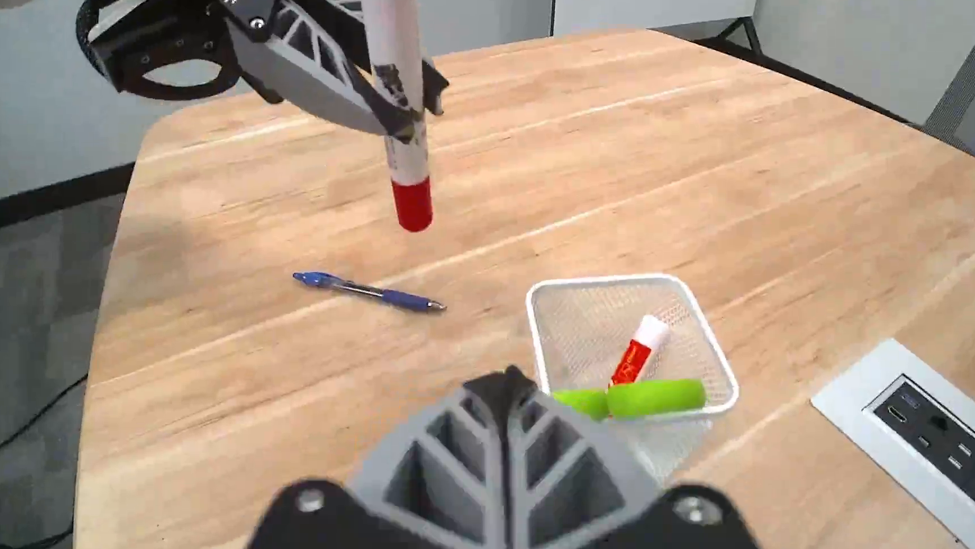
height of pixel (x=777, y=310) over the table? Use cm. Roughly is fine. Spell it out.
Zero centimetres.

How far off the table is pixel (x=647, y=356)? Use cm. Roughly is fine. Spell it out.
Eight centimetres.

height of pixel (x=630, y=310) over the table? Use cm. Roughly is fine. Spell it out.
Nine centimetres.

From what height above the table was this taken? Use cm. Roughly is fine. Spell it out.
Thirty-three centimetres.

